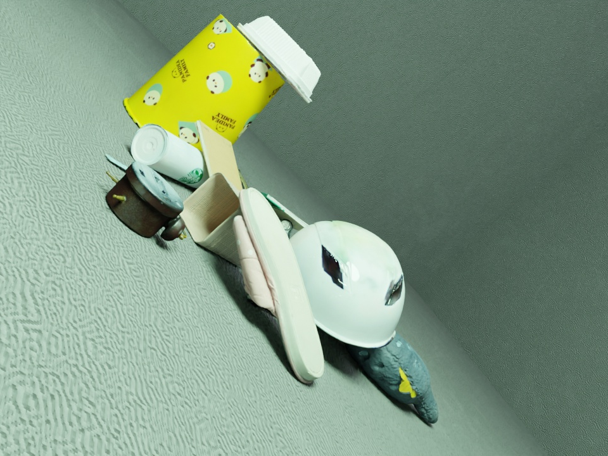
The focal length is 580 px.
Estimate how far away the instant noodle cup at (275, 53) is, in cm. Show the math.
Endpoints: (240, 24), (311, 100)
Physical span ~ 20.0 cm
Apparent span = sqrt((311 - 240)**2 + (100 - 24)**2) = 104 px
Distance = focal length * physical span / apparent span = 580 * 20.0 / 104 = 111.5 cm
